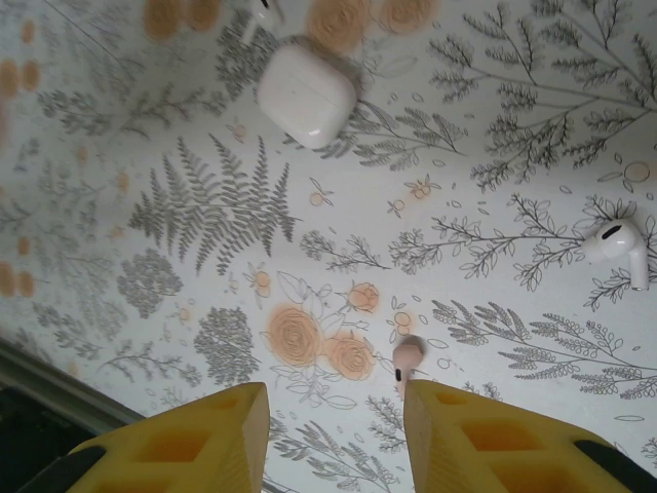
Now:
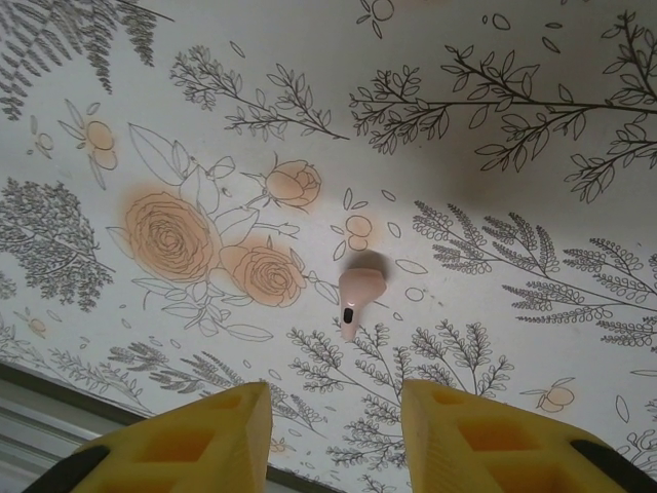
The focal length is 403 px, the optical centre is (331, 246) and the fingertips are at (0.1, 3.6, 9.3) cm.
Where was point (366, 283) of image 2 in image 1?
[408, 353]
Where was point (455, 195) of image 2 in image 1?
[454, 294]
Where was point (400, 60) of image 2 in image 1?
[411, 226]
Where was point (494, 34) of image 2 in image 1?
[454, 210]
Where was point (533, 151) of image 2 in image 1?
[491, 264]
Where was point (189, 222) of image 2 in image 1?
[306, 325]
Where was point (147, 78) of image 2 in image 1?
[289, 248]
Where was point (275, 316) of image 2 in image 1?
[357, 388]
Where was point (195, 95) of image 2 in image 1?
[311, 253]
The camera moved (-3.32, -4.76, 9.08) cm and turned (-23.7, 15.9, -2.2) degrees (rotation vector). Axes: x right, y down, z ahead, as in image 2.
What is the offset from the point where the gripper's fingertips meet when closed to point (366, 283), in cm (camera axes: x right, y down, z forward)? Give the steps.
Same point in image 1: (408, 353)
Lens distortion: small
Without the rotation = (408, 353) rotated by (23.7, -15.9, 2.2) degrees = (292, 183)
Disparity in y = 183 - 283 = -100 px
Pixels from centre = 183 - 246 = -63 px
Depth = (focal length * move down - pixels from centre * move ahead) / disparity = (403 * (-4.76) - (-63) * 9.08) / (-100) = (-1918.28 - (-572.04)) / (-100) = -1346.24 / (-100) = 13.5 cm
Right of the camera = (x - centre x) * depth / focal length = (366 - 331) * 13.5 / 403 = 1.2 cm
Down from the camera = (y - centre y) * depth / focal length = (283 - 246) * 13.5 / 403 = 1.2 cm
Offset = (right, down, depth) - fingertips = (1.2, 1.2, 13.5) - (0.1, 3.6, 9.3) = (1.1, -2.4, 4.2) cm
Between the fingers? no
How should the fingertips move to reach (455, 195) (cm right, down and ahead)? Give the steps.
Same point in image 1: (454, 294)
Lens distortion: small
Without the rotation = (454, 294) rotated by (23.7, -15.9, 2.2) degrees = (341, 127)
Disparity in x = 341 - 455 = -114 px
Pixels from centre = 341 - 331 = 10 px
Depth = (focal length * move right - pixels from centre * move ahead) / disparity = (403 * (-3.32) - 10 * 9.08) / (-114) = (-1337.96 - 90.8) / (-114) = -1428.76 / (-114) = 12.5 cm
Right of the camera = (x - centre x) * depth / focal length = (455 - 331) * 12.5 / 403 = 3.8 cm
Down from the camera = (y - centre y) * depth / focal length = (195 - 246) * 12.5 / 403 = -1.6 cm
Offset = (right, down, depth) - fingertips = (3.8, -1.6, 12.5) - (0.1, 3.6, 9.3) = (3.7, -5.2, 3.2) cm
Between the fingers? no
